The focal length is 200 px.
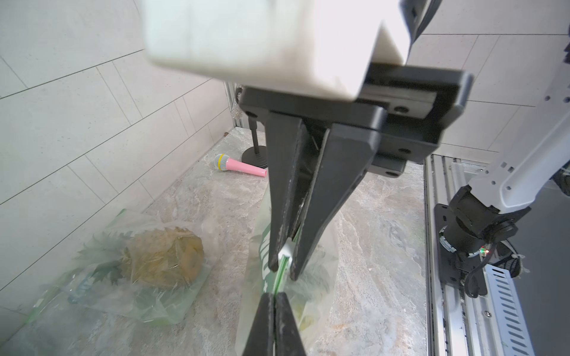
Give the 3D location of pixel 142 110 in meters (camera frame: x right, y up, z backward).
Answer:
(-0.347, 0.185, -0.513)

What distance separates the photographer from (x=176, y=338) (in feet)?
1.173

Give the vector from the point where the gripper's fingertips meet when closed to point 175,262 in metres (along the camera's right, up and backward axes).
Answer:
(-0.178, -0.075, -0.253)

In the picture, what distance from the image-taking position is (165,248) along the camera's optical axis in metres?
0.358

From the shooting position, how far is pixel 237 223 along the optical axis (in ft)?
1.693

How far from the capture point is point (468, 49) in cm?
47.7

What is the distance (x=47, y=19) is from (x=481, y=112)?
3.169 ft

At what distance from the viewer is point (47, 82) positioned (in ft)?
1.172

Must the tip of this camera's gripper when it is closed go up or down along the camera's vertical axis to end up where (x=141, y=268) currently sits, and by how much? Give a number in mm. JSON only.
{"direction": "down", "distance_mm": 83}

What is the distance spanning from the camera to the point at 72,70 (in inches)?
14.99

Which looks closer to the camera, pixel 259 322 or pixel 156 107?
pixel 259 322

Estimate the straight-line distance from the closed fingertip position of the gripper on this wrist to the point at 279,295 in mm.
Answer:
10

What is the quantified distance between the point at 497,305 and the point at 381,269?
7.59 inches

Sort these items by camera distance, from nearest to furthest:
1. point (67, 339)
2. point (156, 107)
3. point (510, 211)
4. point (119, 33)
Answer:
1. point (510, 211)
2. point (67, 339)
3. point (119, 33)
4. point (156, 107)

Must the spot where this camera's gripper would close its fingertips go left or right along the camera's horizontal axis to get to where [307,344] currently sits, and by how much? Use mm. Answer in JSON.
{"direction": "right", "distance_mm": 52}

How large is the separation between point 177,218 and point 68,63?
1.193 ft

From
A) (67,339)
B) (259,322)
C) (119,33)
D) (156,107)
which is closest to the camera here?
(259,322)

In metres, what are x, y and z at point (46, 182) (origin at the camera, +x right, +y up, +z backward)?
(-0.456, 0.009, -0.392)

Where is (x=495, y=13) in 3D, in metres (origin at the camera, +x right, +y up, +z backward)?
(0.471, 0.349, -0.428)

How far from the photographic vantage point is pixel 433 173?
0.587m

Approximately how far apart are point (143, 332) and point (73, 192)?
12.63 inches

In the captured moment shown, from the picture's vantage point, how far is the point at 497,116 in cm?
53.0

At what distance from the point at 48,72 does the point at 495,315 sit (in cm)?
89.0

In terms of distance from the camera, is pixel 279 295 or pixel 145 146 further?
pixel 145 146

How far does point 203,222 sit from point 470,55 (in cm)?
76.8

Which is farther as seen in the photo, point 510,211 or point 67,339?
point 67,339

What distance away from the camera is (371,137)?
8.9 cm
